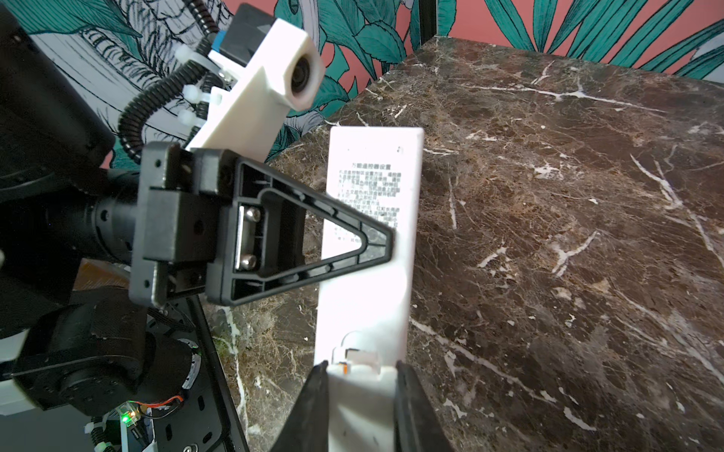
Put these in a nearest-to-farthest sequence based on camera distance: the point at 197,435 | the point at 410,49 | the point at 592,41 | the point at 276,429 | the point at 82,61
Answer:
the point at 197,435, the point at 276,429, the point at 82,61, the point at 592,41, the point at 410,49

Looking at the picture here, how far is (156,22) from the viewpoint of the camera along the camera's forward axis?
14.34 inches

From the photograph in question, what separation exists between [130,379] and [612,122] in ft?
2.051

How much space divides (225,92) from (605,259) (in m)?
0.366

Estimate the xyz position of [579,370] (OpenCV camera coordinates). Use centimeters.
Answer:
(19.3, 11.1, 22.1)

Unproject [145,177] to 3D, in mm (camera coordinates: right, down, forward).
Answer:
(-87, -21, 103)

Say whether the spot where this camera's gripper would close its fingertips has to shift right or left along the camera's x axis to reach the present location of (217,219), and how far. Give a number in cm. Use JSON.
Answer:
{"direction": "left", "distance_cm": 6.6}

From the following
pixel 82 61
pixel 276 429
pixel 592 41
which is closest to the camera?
pixel 276 429

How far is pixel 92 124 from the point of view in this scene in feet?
0.438

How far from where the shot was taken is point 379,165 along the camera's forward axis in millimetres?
127

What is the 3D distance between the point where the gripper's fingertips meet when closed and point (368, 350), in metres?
0.032

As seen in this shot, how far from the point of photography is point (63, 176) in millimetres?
124

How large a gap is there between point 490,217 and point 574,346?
0.492 feet

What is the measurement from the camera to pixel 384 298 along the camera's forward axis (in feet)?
0.414

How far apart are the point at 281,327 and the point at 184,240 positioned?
24.0cm

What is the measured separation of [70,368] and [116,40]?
1.294ft

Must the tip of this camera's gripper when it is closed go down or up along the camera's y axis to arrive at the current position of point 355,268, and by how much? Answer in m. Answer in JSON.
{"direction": "up", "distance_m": 0.035}

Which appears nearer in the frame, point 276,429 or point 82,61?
point 276,429

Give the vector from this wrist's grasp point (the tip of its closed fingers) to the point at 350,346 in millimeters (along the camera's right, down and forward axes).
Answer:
(-3, 3, 34)

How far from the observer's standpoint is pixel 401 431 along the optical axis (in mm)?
67

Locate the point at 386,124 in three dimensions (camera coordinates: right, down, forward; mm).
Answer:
(52, -193, 478)

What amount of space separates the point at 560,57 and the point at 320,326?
595 mm

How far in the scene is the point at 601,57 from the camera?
440 mm

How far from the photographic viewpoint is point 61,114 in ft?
0.392

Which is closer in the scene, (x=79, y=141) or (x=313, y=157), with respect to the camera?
(x=79, y=141)

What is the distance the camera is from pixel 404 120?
1.548 feet

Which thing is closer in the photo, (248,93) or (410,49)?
(248,93)
